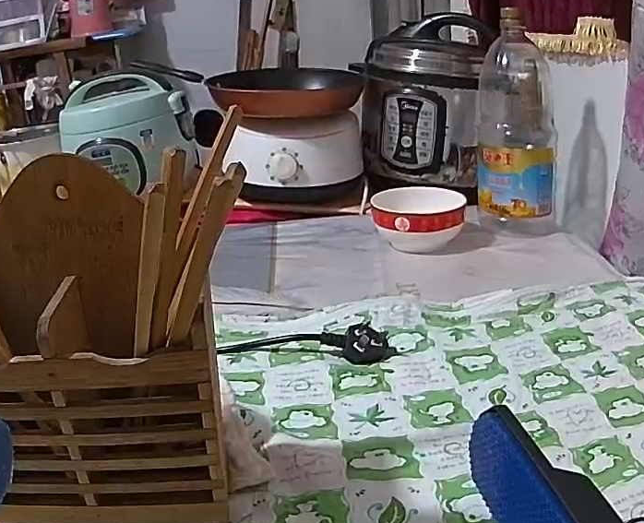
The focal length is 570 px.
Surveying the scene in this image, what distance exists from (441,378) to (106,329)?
9.72 inches

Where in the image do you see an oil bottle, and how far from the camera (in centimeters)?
(516, 136), 70.2 centimeters

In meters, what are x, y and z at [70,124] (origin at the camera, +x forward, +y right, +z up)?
(0.801, -0.385, 0.215)

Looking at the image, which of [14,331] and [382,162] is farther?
[382,162]

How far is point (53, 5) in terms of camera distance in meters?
1.91

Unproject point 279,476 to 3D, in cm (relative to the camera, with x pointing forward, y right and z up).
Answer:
(32.1, -2.3, -12.8)

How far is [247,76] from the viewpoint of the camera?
0.94 metres

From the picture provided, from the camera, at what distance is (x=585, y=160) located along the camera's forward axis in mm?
797

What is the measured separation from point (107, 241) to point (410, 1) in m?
2.21

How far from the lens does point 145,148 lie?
31.80 inches

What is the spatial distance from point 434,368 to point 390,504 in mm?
151

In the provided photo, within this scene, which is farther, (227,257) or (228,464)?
(227,257)

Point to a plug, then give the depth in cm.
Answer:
(362, 346), 44.4 cm

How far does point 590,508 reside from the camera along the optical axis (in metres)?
0.07

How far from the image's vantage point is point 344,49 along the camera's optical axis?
2.18 metres

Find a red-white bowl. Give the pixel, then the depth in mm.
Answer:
(419, 217), 653 mm

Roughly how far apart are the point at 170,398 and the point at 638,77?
0.60 m

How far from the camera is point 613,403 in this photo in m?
0.36

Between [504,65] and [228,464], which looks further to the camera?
[504,65]

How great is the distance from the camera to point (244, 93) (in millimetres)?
771
